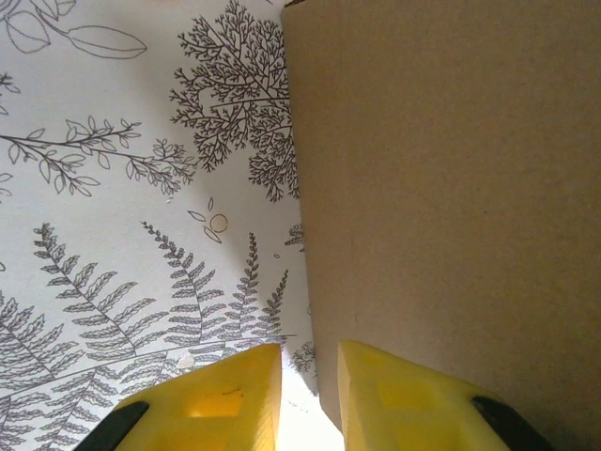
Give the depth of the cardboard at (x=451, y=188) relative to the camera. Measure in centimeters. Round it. The cardboard at (x=451, y=188) sits about 9 cm away.
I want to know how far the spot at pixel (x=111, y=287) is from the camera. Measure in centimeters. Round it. Estimated at 12 cm.
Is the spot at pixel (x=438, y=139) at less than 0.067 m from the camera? nope
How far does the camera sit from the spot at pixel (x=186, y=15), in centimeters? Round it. 12 cm, roughly.
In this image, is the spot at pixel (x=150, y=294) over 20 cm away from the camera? nope
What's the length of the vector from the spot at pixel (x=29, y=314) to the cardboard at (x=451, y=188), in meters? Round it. I'd say 0.12 m.
